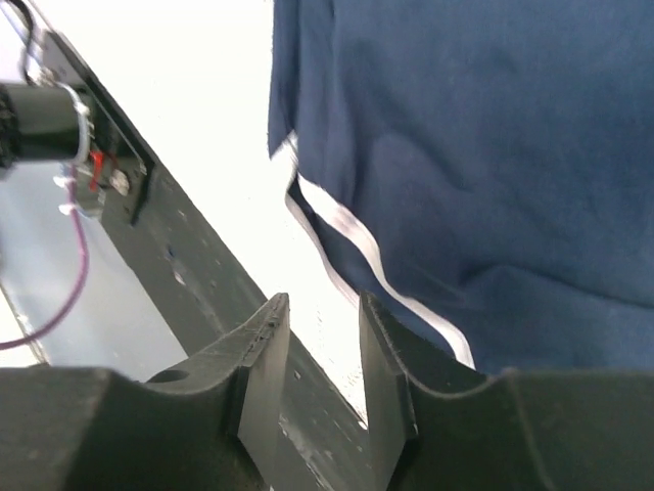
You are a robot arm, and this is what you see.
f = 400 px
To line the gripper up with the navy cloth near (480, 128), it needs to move 55 millimetres to the right.
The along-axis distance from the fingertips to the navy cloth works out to 43 millimetres.
